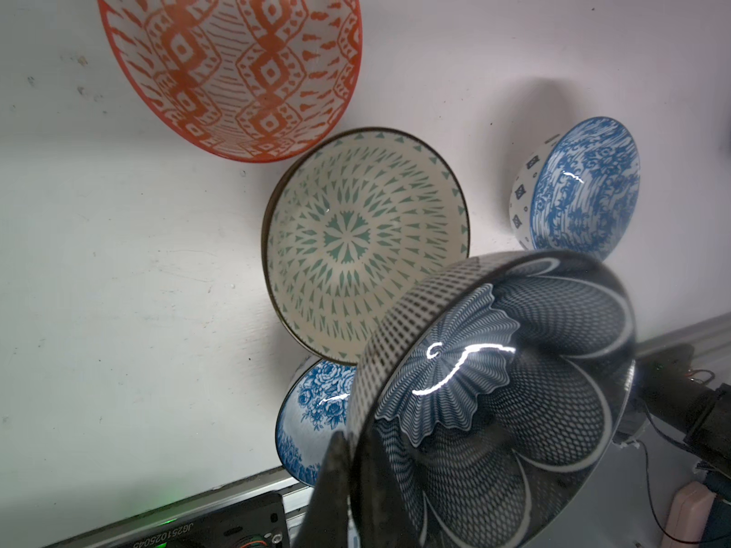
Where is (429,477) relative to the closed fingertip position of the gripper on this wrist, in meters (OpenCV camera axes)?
(0.030, 0.034, 0.041)

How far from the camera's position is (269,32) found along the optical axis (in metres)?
0.185

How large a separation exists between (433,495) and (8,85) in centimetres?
28.8

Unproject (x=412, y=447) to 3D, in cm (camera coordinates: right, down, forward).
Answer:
(2.1, 7.4, 14.3)

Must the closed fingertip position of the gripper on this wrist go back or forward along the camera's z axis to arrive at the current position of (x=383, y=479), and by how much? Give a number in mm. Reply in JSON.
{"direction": "back", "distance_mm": 23}

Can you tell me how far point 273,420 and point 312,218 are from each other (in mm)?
174

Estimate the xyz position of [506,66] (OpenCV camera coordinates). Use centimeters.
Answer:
(11.8, -16.2, 25.7)

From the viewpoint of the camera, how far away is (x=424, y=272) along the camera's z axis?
20.6 centimetres

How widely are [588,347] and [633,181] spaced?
0.220 meters

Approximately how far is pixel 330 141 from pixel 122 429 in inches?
9.85

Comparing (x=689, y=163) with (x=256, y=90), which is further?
(x=689, y=163)

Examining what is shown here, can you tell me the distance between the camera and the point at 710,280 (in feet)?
1.511

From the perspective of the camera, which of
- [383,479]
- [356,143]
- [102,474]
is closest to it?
[383,479]

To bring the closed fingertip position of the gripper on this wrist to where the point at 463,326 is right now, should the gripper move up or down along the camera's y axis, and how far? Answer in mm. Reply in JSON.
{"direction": "up", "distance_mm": 26}

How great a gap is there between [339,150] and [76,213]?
169 mm

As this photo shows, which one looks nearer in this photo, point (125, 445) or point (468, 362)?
point (468, 362)

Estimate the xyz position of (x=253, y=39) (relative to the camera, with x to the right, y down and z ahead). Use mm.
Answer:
(-69, -135, 185)

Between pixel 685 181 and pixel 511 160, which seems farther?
pixel 685 181

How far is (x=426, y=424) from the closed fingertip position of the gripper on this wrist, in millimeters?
64

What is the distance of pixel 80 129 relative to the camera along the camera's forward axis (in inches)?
6.86

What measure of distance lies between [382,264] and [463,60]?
0.546 feet

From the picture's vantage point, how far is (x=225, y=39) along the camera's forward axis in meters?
0.180

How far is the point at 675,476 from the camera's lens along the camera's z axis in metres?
0.599

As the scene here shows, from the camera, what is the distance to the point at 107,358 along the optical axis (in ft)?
0.691

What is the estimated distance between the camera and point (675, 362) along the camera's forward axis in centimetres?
47.0

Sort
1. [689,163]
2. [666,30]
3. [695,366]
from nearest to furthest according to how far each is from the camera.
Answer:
[666,30]
[689,163]
[695,366]

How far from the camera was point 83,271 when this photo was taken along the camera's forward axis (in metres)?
0.192
